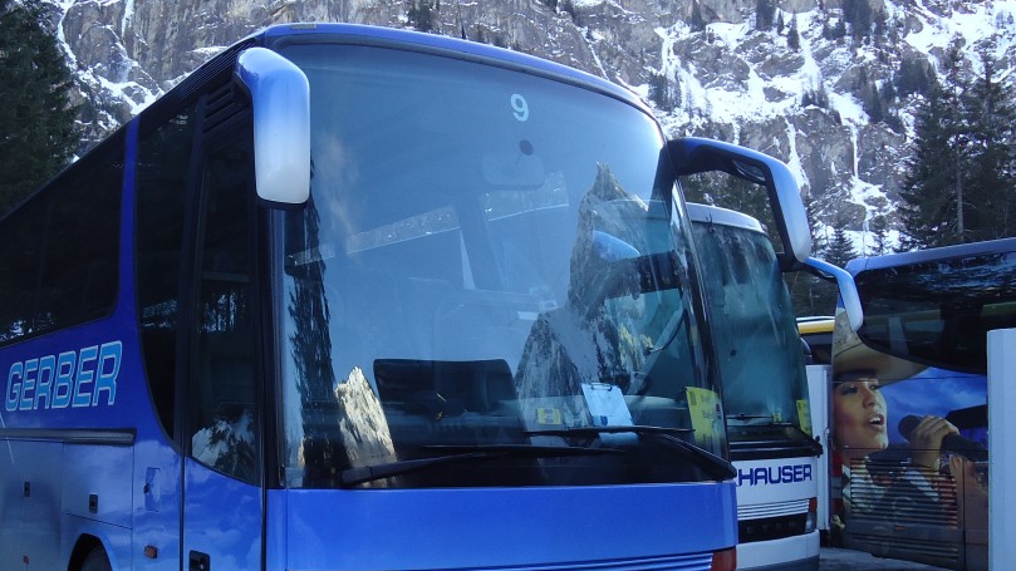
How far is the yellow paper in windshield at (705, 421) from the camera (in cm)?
468.0
